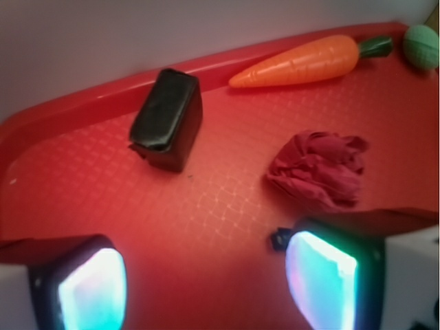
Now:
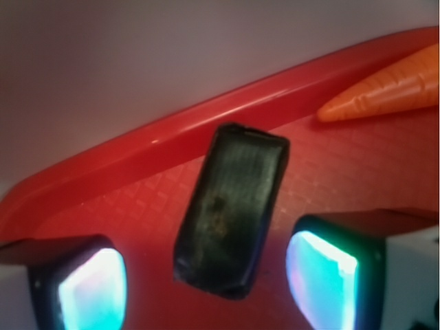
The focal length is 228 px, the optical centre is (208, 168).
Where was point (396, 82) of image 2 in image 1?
[275, 64]
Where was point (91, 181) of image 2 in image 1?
[57, 120]
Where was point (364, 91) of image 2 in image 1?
[256, 69]
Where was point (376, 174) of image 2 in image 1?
[265, 125]
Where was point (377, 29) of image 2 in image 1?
[270, 32]
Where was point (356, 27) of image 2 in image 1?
[254, 29]
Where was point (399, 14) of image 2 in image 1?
[285, 22]
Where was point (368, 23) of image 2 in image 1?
[263, 26]
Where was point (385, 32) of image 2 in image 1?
[277, 35]
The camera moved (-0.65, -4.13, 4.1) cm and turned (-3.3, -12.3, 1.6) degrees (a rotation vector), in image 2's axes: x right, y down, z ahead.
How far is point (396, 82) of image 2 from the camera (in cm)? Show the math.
Match in image 1: (275, 64)
Lens distortion: too large to triangulate
Depth ~ 8.7 cm
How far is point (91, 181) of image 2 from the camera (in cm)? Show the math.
Match in image 1: (57, 120)
Lens distortion: too large to triangulate
Depth ~ 10.7 cm
